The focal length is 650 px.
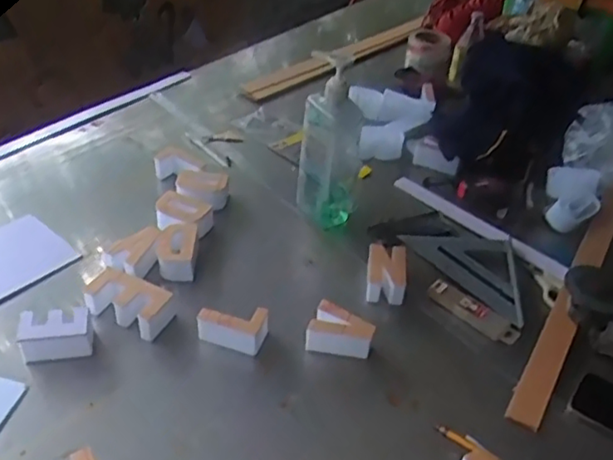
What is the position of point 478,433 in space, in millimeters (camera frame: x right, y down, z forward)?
(207, 245, 777)

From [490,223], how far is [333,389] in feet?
1.56

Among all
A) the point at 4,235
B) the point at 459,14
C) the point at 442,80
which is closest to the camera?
the point at 4,235

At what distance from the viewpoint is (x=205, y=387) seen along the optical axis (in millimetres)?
821

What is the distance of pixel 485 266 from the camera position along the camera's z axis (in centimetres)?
103.9

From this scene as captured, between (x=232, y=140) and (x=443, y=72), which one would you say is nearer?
(x=232, y=140)

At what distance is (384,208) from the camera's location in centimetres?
120.8

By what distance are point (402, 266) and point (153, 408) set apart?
422 millimetres

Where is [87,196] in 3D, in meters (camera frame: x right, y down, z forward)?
(-0.424, -0.065, 1.253)

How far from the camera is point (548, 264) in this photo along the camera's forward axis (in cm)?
104.1

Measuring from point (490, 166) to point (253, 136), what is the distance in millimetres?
487

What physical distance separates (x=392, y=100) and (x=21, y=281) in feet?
2.80

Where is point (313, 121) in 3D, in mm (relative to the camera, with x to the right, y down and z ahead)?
(11, -174, 1041)

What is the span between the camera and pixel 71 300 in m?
0.89

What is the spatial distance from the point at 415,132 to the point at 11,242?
2.664 ft

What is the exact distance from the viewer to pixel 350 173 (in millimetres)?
1095

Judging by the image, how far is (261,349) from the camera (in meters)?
0.87

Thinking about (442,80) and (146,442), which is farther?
(442,80)

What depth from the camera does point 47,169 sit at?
120.6 centimetres

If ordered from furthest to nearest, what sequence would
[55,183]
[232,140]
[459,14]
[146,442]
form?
[459,14] > [232,140] > [55,183] > [146,442]

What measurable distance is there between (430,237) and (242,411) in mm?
454

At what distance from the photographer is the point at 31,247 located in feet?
3.30

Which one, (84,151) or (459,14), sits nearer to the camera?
(84,151)
